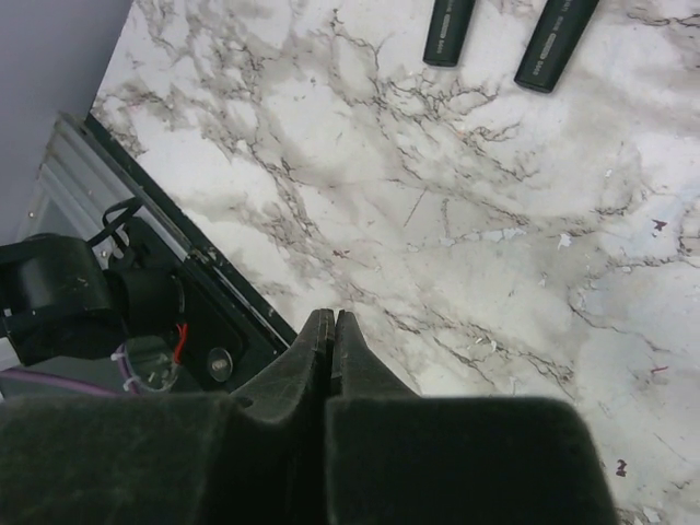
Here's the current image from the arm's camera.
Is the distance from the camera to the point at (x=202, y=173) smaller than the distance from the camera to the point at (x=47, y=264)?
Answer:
No
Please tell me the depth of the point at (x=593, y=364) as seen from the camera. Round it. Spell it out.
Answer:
Twenty-five centimetres
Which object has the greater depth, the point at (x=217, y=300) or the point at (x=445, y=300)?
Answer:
The point at (x=217, y=300)
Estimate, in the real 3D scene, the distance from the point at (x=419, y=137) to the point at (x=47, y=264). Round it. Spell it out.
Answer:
Twenty-seven centimetres
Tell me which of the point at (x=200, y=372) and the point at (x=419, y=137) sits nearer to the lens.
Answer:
The point at (x=419, y=137)
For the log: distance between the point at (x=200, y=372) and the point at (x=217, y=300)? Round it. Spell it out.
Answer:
Seven centimetres
